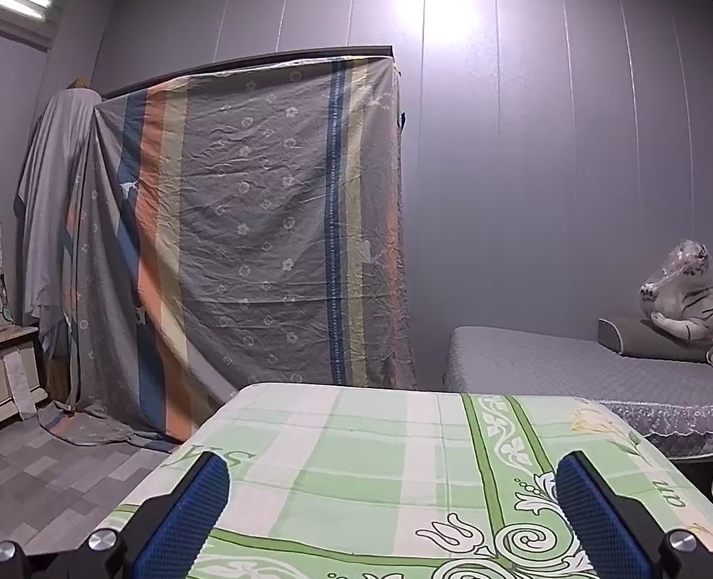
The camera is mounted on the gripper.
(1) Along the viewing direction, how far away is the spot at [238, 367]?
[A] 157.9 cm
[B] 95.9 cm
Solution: [A] 157.9 cm
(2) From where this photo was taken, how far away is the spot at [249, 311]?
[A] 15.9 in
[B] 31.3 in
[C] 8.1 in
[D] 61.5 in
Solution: [D] 61.5 in
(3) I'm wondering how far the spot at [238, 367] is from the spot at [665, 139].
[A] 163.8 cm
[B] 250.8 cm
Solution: [B] 250.8 cm
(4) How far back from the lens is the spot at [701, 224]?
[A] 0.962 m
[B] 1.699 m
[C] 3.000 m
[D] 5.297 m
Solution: [B] 1.699 m
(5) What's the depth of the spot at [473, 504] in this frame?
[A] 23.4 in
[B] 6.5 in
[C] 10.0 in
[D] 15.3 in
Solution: [D] 15.3 in
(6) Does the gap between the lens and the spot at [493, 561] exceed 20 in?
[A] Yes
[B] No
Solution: [B] No
